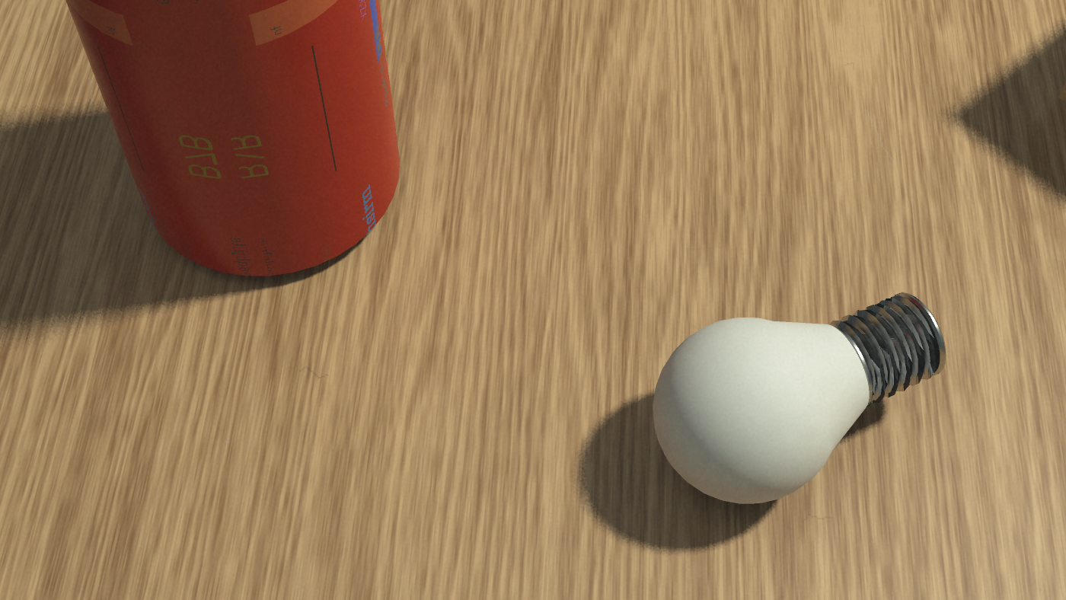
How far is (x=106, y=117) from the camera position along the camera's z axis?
0.48 meters

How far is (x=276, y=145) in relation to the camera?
39.1 cm

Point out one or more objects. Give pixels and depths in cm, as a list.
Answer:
- bulb (784,394): 36.8 cm

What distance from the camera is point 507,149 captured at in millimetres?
474

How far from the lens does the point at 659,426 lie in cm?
38.5

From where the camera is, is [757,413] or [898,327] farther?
[898,327]

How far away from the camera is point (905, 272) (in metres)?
0.45

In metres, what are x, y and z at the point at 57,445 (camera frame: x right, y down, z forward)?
(-0.137, 0.042, 0.415)

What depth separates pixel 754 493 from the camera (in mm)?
377

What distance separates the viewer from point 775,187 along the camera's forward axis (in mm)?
465

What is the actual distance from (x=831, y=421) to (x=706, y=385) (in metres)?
0.04

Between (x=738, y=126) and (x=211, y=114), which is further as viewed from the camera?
(x=738, y=126)

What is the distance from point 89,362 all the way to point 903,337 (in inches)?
9.34

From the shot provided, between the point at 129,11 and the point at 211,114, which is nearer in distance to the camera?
the point at 129,11

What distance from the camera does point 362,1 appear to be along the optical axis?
1.253 feet

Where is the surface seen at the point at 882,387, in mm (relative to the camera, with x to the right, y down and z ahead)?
(96, 24, 392)

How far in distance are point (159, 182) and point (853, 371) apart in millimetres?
202

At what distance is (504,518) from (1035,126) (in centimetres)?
22.6
